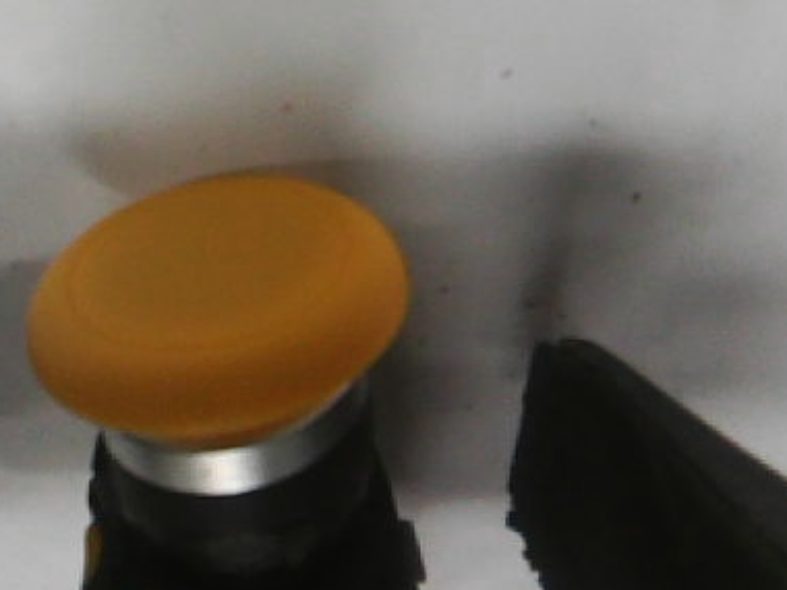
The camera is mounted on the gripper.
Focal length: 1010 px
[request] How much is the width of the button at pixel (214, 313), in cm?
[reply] 3.6
